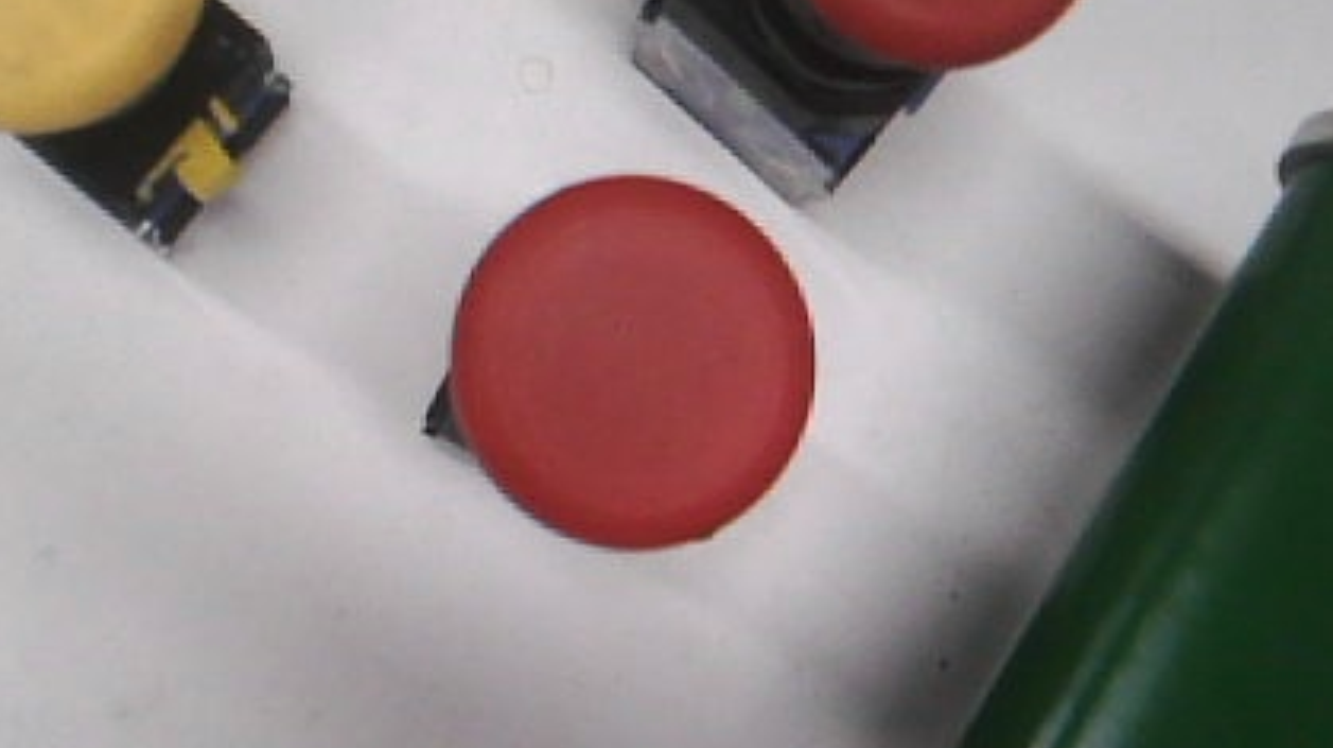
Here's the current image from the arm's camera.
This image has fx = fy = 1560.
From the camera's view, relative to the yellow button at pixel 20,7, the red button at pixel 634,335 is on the right.
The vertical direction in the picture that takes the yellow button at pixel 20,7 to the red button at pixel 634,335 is down.
